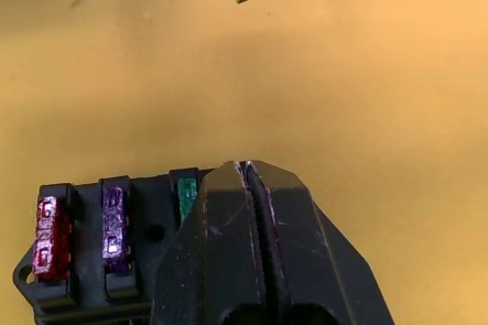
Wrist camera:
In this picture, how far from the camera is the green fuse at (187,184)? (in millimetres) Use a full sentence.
The distance between the lens and the green fuse at (187,184) is 112 mm.

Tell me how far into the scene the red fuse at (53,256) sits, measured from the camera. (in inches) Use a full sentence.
The red fuse at (53,256) has a depth from the camera of 4.1 in.

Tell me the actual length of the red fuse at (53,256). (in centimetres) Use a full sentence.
At its longest, the red fuse at (53,256) measures roughly 2.1 cm.

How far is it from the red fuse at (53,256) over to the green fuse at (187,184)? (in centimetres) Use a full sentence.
The real-world distance between the red fuse at (53,256) and the green fuse at (187,184) is approximately 3.7 cm.

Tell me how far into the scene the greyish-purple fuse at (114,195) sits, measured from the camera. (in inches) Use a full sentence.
The distance between the lens and the greyish-purple fuse at (114,195) is 4.3 in.

